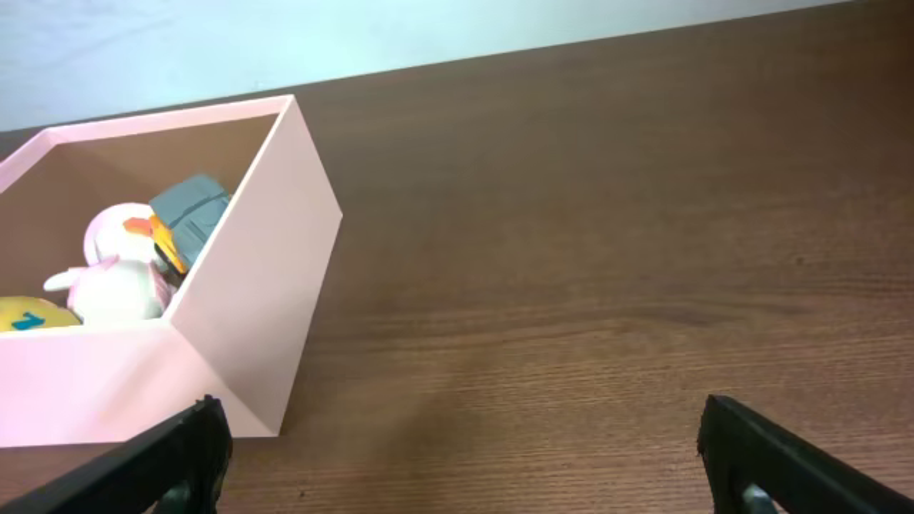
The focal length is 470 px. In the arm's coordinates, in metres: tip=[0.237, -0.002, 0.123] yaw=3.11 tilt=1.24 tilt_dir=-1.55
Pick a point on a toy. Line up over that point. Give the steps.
Toy: pixel (189, 207)
Spot straight below the gripper: below the image
Error right in the image ≈ -0.170 m
Error up in the image ≈ 0.173 m
Image right, in the arm's axes = (cos(yaw), sin(yaw)) = (cos(3.11), sin(3.11)) = (-1.000, 0.032)
Image up, in the arm's axes = (-sin(yaw), cos(yaw)) = (-0.032, -1.000)
Move = error right × image right + error up × image up = -0.170 × (-1.000, 0.032) + 0.173 × (-0.032, -1.000) = (0.164, -0.178) m
Goal = tip + move = (0.237, -0.002) + (0.164, -0.178) = (0.401, -0.180) m
Length of the move = √(0.164² + (-0.178)²) = 0.242 m
Lined up before the move (within 0.02 m)? 0.242 ≥ 0.02, so no
